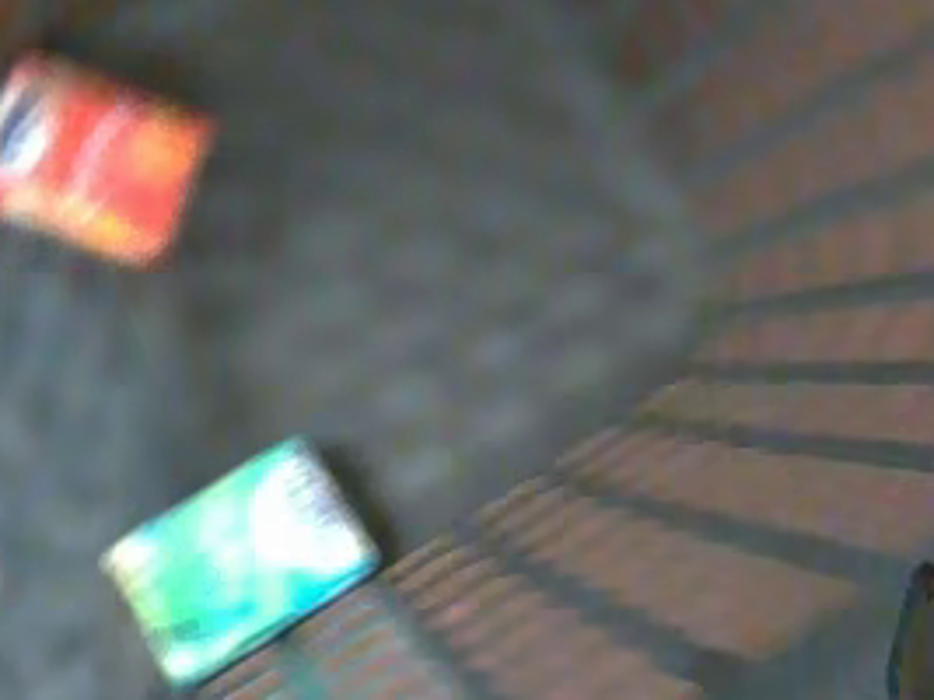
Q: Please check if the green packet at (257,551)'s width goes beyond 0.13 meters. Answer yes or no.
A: No
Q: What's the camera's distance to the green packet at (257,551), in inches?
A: 15.2 inches
